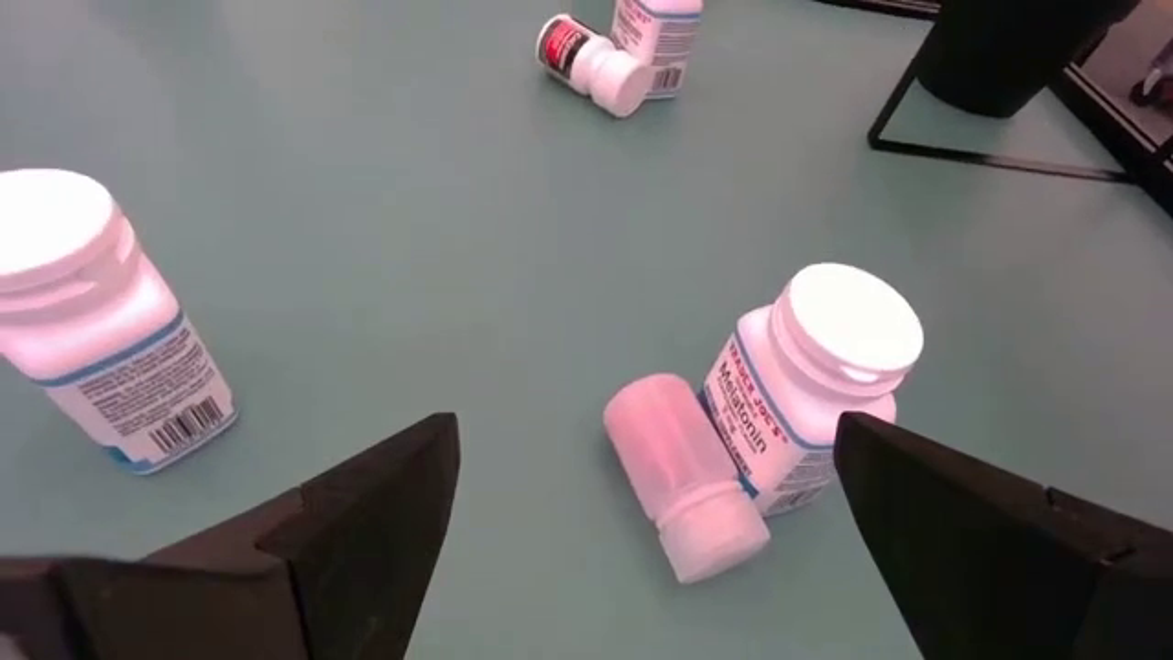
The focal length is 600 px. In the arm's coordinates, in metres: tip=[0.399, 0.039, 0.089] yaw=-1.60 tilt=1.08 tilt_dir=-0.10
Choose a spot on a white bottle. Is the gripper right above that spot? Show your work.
White bottle: pixel (99, 338)
Where the gripper would land: (580, 600)
Offset right in the picture ≈ -0.129 m
Offset up in the picture ≈ 0.036 m
Picture right, in the arm's axes = (cos(yaw), sin(yaw)) = (cos(-1.60), sin(-1.60)) = (-0.029, -1.000)
Picture up, in the arm's axes = (-sin(yaw), cos(yaw)) = (1.000, -0.029)
Move = offset right * picture right + offset up * picture up = -0.129 * (-0.029, -1.000) + 0.036 * (1.000, -0.029) = (0.040, 0.128) m
Goal = tip + move = (0.399, 0.039) + (0.040, 0.128) = (0.439, 0.167) m
Length of the move = sqrt(0.040^2 + 0.128^2) = 0.134 m
Lined up (within 0.02 m)? 0.134 >= 0.02, so no
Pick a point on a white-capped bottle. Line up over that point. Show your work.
White-capped bottle: pixel (679, 466)
Where the gripper would land: (580, 600)
Offset right in the picture ≈ 0.027 m
Offset up in the picture ≈ 0.032 m
Picture right, in the arm's axes = (cos(yaw), sin(yaw)) = (cos(-1.60), sin(-1.60)) = (-0.029, -1.000)
Picture up, in the arm's axes = (-sin(yaw), cos(yaw)) = (1.000, -0.029)
Move = offset right * picture right + offset up * picture up = 0.027 * (-0.029, -1.000) + 0.032 * (1.000, -0.029) = (0.031, -0.028) m
Goal = tip + move = (0.399, 0.039) + (0.031, -0.028) = (0.430, 0.011) m
Length of the move = sqrt(0.031^2 + (-0.028)^2) = 0.042 m
Lined up to begin with (within 0.02 m)? 0.042 >= 0.02, so no
